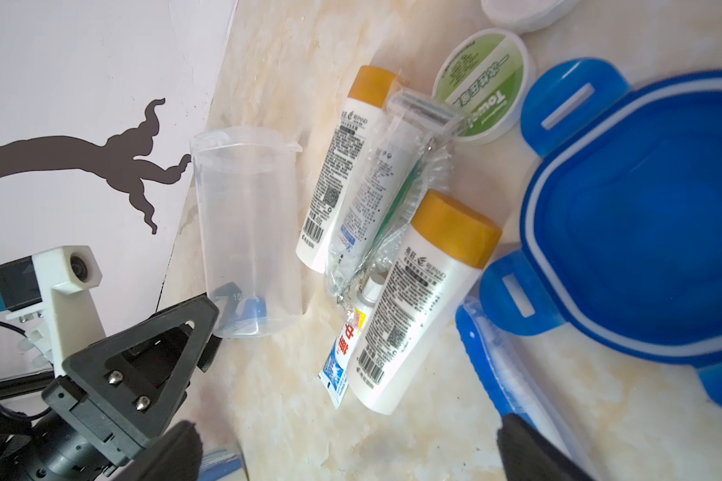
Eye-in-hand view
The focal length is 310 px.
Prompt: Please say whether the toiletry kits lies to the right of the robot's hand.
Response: yes

